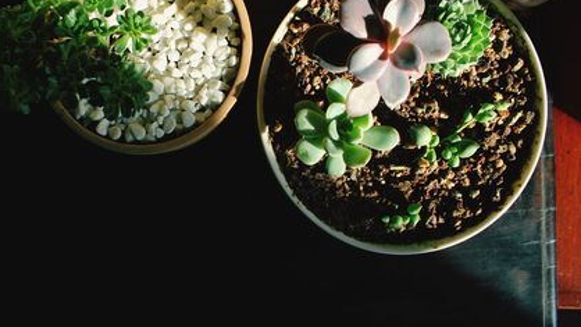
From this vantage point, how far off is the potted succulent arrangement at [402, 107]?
~77.1 cm.
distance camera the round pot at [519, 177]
~76.4 cm.
